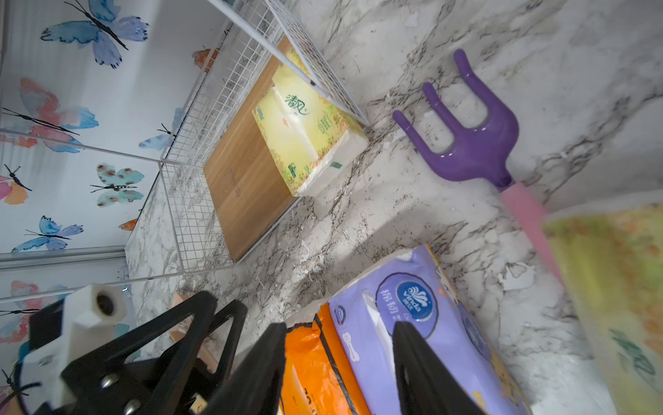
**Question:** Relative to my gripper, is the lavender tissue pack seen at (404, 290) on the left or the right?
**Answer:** The answer is right.

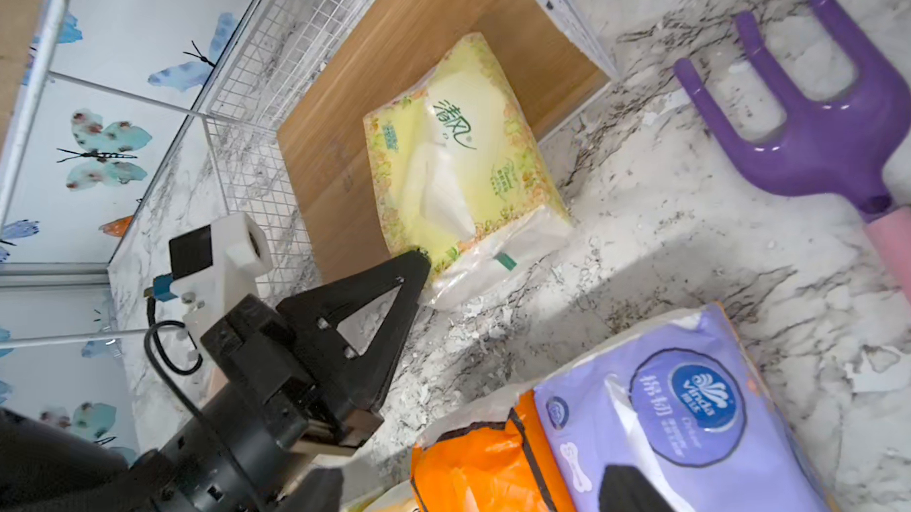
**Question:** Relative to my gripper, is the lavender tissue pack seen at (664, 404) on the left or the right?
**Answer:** The answer is right.

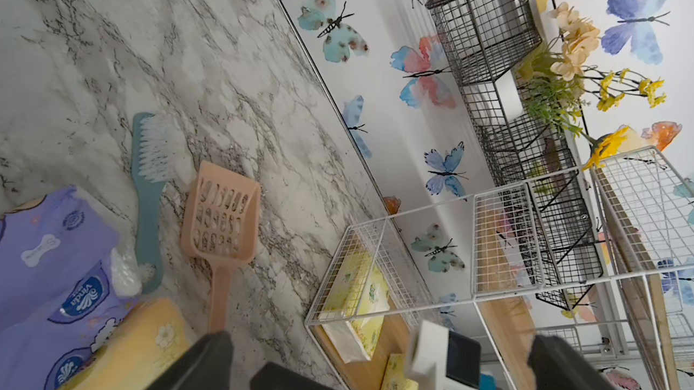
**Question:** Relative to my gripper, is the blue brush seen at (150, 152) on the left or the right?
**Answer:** The answer is left.

